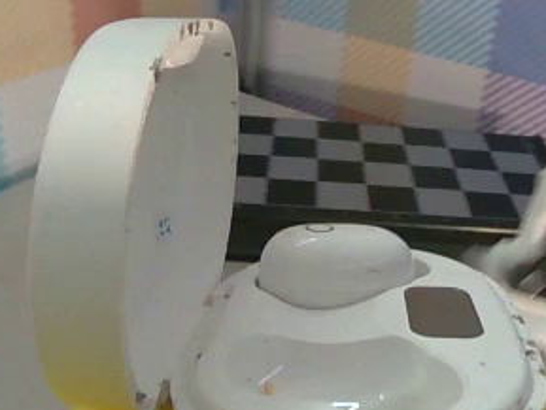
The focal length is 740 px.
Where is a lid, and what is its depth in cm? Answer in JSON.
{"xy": [136, 70], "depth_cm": 6.2}
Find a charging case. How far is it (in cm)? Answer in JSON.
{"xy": [356, 386], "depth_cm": 6.8}
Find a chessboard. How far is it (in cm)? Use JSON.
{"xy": [452, 191], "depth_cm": 60.8}
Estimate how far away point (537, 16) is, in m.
0.75
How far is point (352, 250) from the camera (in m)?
0.09
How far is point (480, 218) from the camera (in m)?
0.57
